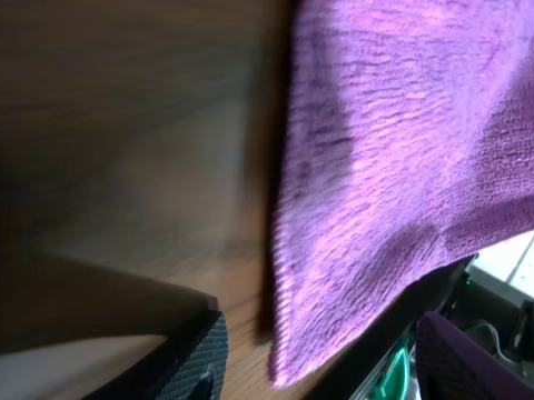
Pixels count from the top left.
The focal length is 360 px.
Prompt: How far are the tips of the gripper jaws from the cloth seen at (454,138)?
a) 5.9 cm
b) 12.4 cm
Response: b

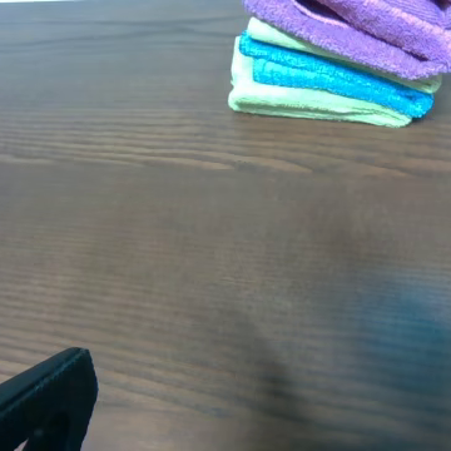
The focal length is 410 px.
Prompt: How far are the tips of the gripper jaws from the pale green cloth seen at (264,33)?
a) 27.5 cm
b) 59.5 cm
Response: a

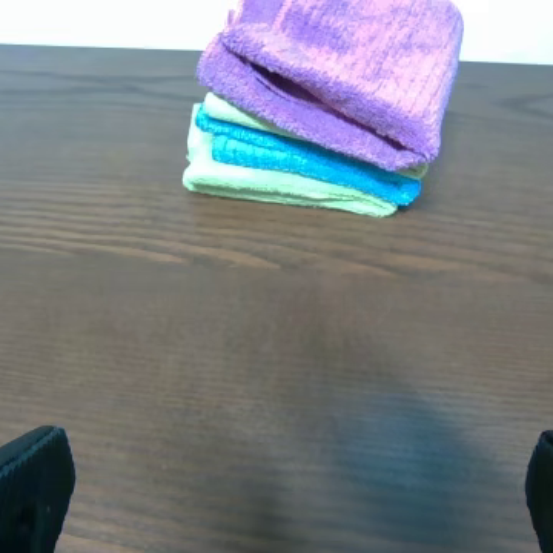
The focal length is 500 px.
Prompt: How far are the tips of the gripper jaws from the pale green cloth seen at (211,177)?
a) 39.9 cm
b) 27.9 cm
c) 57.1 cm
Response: b

